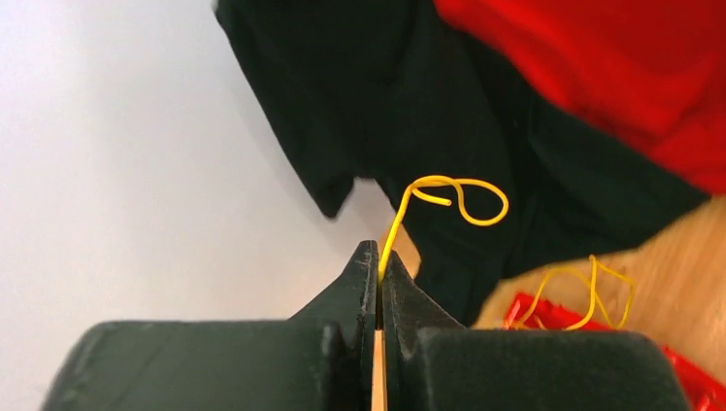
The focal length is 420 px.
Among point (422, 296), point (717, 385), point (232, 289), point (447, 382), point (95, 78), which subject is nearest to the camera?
point (447, 382)

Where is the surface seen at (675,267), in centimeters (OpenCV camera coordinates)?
(31.5, 6.3, 40.4)

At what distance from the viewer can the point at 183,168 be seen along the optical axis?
47.0 centimetres

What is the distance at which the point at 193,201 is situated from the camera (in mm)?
486

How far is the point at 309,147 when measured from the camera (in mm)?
401

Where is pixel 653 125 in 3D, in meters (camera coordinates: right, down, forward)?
(0.301, -0.083, 0.416)

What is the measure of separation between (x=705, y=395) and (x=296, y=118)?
403 millimetres

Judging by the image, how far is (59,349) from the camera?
17.64 inches

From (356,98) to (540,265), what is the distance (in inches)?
11.42

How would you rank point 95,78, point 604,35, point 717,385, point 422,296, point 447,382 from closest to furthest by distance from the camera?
point 447,382, point 422,296, point 717,385, point 604,35, point 95,78

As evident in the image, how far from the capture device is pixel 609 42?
0.362 meters

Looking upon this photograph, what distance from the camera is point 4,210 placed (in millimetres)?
390

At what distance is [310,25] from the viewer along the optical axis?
33.2cm

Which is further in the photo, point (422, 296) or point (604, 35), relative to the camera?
point (604, 35)

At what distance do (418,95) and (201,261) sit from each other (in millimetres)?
324

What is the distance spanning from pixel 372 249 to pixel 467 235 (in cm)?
35.1

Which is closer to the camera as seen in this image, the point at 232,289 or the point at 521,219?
the point at 521,219

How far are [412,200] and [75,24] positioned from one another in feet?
1.172

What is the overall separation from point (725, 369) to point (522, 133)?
0.279 m

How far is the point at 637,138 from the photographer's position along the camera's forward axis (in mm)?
426

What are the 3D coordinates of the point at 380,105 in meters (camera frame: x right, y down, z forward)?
(0.017, -0.094, 0.395)

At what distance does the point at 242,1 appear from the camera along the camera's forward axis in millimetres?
307

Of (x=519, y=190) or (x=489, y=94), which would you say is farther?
(x=519, y=190)
